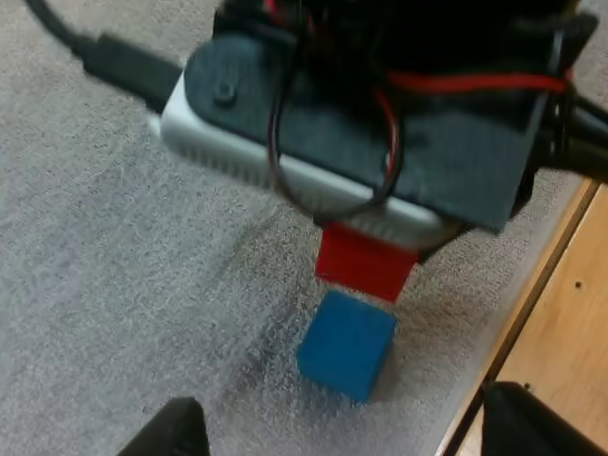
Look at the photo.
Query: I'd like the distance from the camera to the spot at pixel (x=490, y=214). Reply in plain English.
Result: 16.0cm or so.
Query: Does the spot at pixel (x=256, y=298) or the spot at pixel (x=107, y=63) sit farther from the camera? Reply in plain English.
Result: The farther one is the spot at pixel (x=256, y=298).
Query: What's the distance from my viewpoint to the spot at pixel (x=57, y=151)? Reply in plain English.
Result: It's 46.0cm away.
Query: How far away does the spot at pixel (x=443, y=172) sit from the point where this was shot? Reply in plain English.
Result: 16.3cm.
